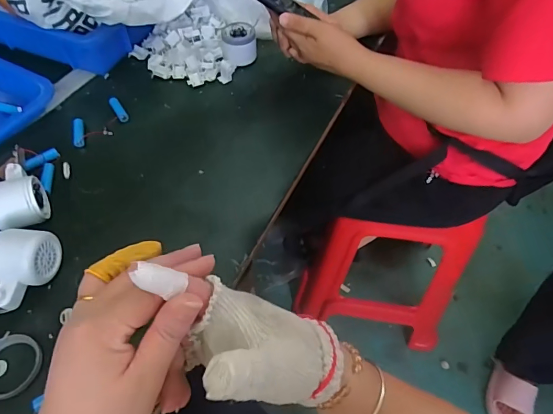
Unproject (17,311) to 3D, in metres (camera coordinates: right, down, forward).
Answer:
(-0.272, 0.110, 0.415)

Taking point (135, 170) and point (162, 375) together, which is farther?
point (135, 170)

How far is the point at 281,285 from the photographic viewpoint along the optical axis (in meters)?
1.215

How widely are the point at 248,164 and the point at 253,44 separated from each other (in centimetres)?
26.0

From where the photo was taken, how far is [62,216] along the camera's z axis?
0.477 metres

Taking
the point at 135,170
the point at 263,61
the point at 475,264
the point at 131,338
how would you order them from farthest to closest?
the point at 475,264 → the point at 263,61 → the point at 135,170 → the point at 131,338

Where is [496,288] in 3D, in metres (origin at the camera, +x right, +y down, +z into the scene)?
(0.686, 0.256, 1.233)

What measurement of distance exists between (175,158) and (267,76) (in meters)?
0.232

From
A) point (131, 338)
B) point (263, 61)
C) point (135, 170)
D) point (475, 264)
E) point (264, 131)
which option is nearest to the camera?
point (131, 338)

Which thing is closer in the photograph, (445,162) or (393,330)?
(445,162)

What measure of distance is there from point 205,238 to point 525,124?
415mm

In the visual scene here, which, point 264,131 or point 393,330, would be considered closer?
point 264,131

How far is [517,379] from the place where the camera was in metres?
0.968

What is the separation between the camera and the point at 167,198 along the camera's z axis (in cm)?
51.1

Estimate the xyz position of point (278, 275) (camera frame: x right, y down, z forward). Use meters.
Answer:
(0.006, 0.206, 1.193)

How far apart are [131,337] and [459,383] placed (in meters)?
1.095

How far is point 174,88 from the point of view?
0.640 meters

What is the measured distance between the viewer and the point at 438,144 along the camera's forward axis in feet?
2.022

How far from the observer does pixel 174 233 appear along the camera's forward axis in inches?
18.67

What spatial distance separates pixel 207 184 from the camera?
1.740ft

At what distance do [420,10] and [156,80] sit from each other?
411 millimetres

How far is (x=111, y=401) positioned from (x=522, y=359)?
1.098m

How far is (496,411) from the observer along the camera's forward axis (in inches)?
38.68
